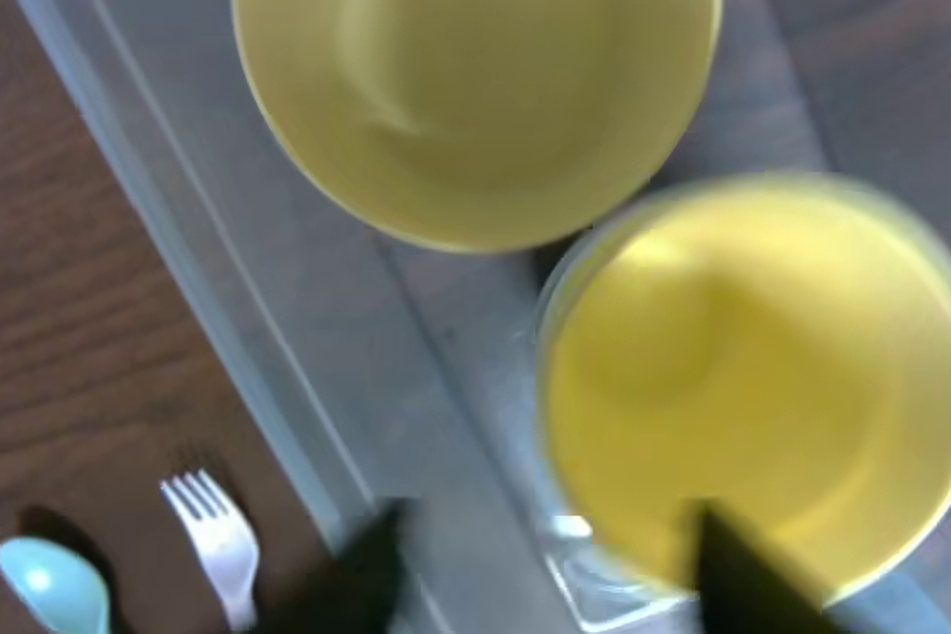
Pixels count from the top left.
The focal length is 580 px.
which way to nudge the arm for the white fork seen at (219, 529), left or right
left
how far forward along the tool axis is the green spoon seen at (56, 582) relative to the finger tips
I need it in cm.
9.7
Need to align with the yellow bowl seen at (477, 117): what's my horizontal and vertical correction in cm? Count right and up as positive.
-2.0, +4.9
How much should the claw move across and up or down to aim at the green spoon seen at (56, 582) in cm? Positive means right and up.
-20.1, -13.1
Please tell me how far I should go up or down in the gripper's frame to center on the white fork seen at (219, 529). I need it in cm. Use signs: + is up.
-11.0
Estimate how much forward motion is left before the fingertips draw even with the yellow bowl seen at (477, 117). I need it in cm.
12.9
